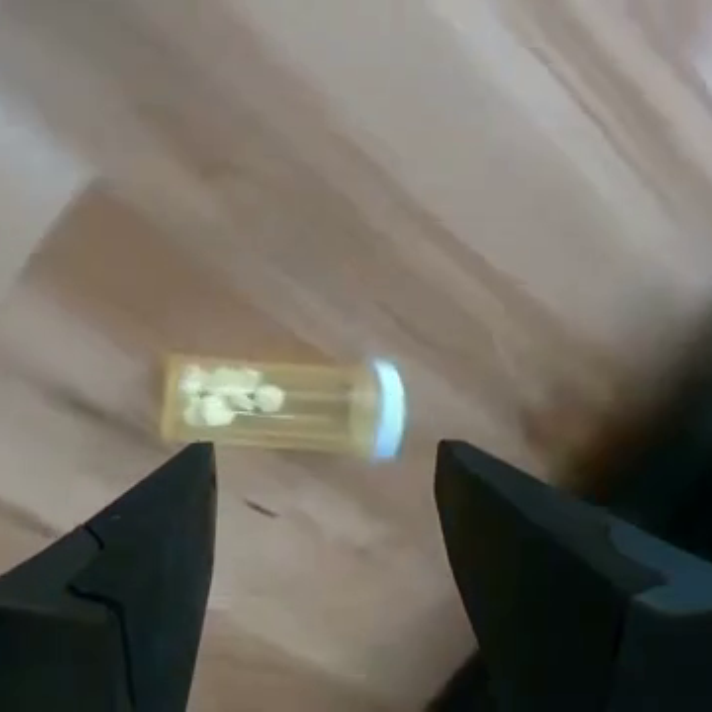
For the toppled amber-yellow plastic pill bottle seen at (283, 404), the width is 2.7 centimetres.
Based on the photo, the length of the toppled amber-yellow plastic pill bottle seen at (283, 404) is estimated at 7.3 centimetres.
